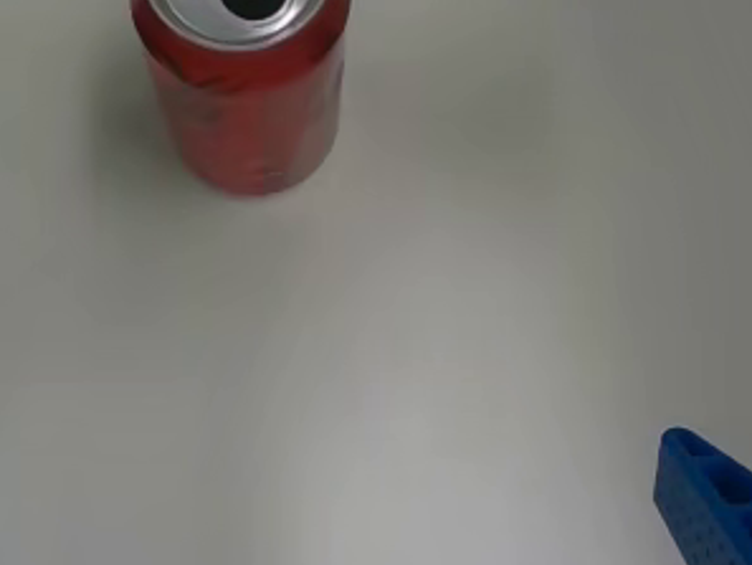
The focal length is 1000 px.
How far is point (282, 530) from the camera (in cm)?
35.4
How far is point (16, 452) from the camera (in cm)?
36.2
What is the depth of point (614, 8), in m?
0.422
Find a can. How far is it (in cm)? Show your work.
Location: (241, 24)
Edge pixels: (143, 39), (343, 39)
Span in the image = 343 - 143 = 200 px
Physical span: about 5.9 cm
Depth = focal length * physical span / span in the image = 1000 * 5.9 / 200 = 29.5 cm
